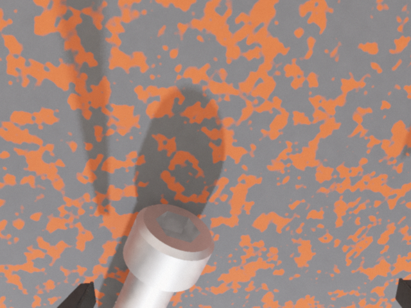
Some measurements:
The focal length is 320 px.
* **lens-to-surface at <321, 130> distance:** 9.9 cm
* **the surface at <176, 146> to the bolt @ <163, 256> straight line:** 3.3 cm
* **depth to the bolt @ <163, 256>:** 8.2 cm
